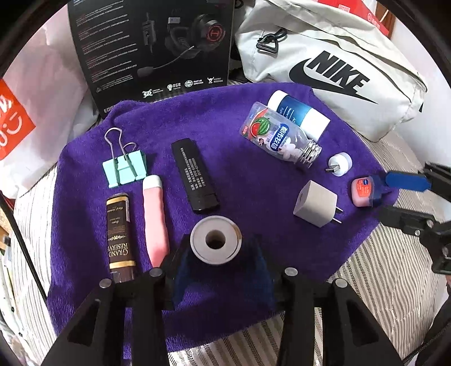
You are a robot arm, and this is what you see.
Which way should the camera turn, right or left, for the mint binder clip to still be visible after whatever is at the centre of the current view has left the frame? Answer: left
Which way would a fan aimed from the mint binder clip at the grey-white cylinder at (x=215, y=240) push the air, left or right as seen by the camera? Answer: right
